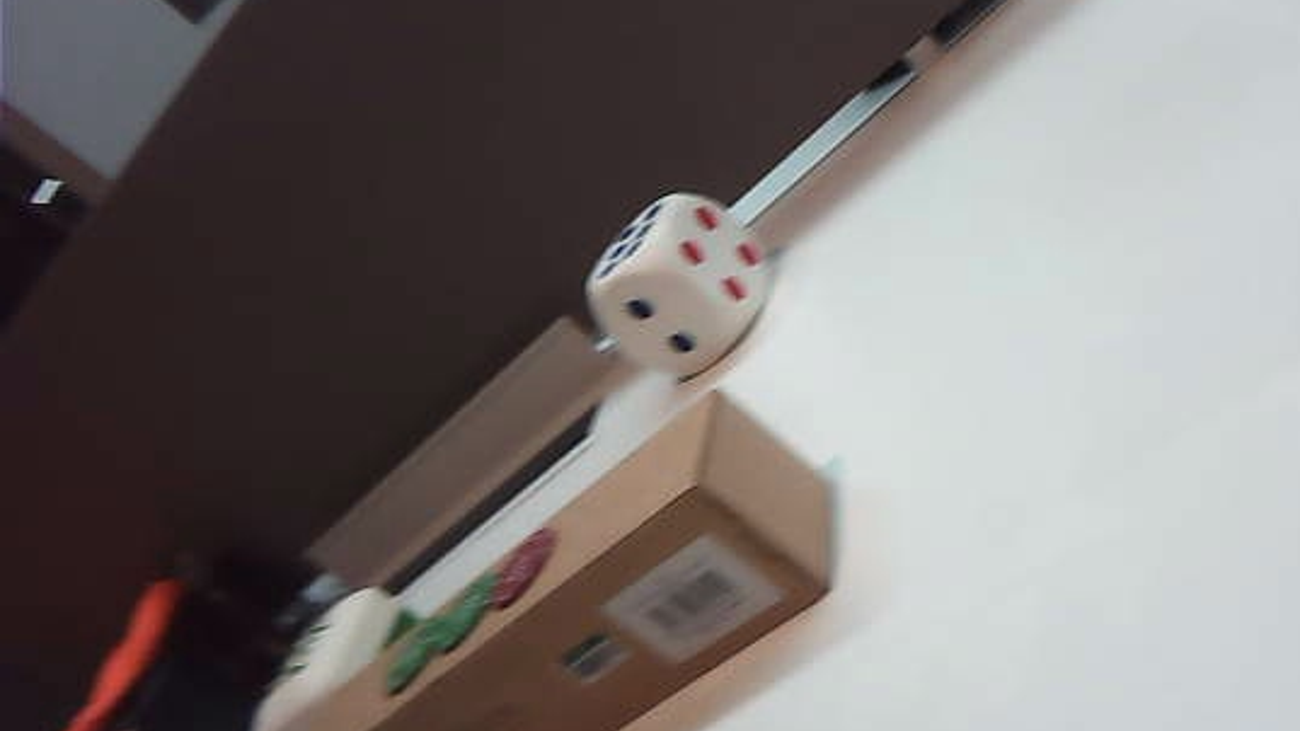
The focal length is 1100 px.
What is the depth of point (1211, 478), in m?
0.302
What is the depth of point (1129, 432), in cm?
34.0
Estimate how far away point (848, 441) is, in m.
0.474
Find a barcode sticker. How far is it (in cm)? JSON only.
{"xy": [703, 591], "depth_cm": 41.0}
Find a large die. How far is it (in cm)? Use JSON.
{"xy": [681, 284], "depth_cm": 63.6}
